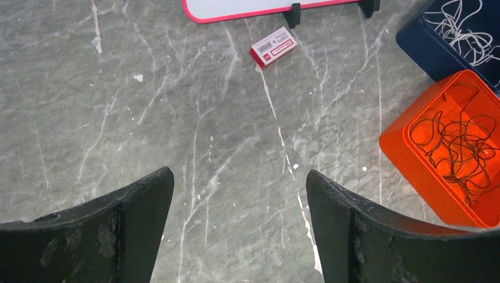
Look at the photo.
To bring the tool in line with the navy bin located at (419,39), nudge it right.
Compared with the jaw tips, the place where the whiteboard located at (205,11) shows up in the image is higher.
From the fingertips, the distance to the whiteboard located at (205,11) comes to 0.317 meters.
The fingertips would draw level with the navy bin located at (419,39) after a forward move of 0.327 meters.
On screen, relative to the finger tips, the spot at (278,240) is lower.
